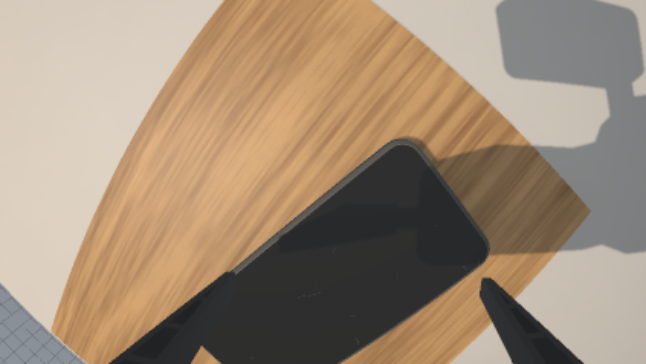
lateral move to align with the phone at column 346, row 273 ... Left: 6 mm
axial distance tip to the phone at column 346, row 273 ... 33 mm
